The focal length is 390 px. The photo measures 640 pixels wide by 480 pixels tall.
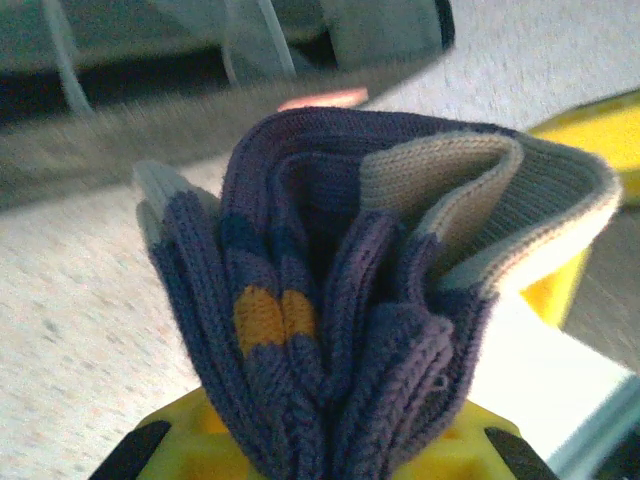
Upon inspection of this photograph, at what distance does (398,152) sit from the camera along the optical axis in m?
0.07

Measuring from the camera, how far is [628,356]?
9.6 cm

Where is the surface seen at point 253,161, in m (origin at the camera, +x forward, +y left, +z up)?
(0.076, 0.013, 0.015)

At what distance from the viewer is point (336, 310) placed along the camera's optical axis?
0.06m

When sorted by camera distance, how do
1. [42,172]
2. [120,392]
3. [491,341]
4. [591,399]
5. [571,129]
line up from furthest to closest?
1. [591,399]
2. [491,341]
3. [120,392]
4. [42,172]
5. [571,129]

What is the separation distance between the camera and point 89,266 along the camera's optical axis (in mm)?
211

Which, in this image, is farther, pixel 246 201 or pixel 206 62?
pixel 206 62

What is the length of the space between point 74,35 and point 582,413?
0.52 meters

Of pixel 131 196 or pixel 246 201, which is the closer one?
pixel 246 201

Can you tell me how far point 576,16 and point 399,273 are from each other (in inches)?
18.79

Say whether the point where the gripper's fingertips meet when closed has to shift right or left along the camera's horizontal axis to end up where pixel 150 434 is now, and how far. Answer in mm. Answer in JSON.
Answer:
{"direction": "left", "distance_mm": 27}

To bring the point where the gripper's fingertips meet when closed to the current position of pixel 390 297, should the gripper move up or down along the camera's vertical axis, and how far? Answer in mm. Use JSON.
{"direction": "up", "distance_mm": 25}

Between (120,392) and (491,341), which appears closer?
(120,392)

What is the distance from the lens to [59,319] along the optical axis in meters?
0.20

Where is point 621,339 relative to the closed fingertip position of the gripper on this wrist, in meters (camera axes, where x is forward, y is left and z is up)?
(0.003, -0.074, 0.009)

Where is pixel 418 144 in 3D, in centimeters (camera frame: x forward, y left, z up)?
(7.1, -1.8, 1.7)

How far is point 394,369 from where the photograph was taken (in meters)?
0.05

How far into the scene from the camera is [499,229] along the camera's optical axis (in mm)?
76

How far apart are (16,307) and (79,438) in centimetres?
7.8

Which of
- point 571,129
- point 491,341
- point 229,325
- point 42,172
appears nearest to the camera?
point 229,325

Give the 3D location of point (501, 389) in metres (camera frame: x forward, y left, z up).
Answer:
(0.342, -0.161, -0.133)

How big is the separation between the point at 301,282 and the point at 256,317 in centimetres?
1.0

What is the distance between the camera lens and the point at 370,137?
3.44 inches

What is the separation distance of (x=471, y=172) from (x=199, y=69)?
0.21 m

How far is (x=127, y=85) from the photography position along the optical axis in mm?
214

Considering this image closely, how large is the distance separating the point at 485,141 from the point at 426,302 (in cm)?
3.3

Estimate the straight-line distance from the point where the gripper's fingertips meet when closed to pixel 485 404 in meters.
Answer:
0.30
